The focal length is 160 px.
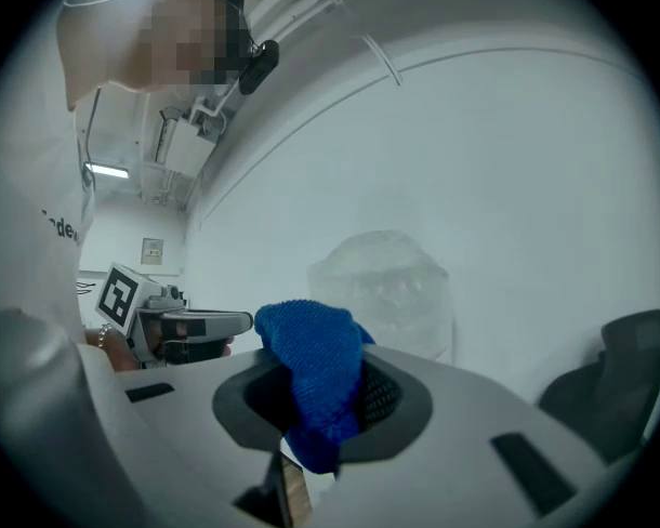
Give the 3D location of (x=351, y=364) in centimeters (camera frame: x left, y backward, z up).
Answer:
(-1.1, -7.2, -4.9)

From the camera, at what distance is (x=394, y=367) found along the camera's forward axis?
7.0 centimetres

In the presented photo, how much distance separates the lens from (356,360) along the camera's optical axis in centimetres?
7.5

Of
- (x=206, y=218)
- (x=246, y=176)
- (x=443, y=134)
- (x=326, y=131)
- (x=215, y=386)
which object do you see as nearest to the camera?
(x=215, y=386)

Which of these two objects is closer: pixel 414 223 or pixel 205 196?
pixel 414 223

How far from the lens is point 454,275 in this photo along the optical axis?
351mm

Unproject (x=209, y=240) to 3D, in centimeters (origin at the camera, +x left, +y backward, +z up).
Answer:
(127.9, -147.9, 24.7)

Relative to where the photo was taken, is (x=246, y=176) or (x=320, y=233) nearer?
(x=320, y=233)

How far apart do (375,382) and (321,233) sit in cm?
56.3

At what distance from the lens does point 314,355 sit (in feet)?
0.228

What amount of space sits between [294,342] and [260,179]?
1097 mm

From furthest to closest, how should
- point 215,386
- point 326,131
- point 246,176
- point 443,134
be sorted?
point 246,176
point 326,131
point 443,134
point 215,386

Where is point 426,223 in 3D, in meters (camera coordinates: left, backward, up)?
(-0.260, -0.397, 0.108)

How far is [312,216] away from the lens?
2.084ft

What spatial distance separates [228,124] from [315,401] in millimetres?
2278

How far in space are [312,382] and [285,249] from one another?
0.697 m

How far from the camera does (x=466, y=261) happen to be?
33.5 centimetres

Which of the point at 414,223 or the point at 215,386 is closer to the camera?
the point at 215,386

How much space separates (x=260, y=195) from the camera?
0.887 meters

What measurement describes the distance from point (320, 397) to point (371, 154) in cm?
63.5

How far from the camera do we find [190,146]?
46.10 inches

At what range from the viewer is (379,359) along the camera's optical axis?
3.08 inches

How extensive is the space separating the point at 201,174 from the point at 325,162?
2.444 meters
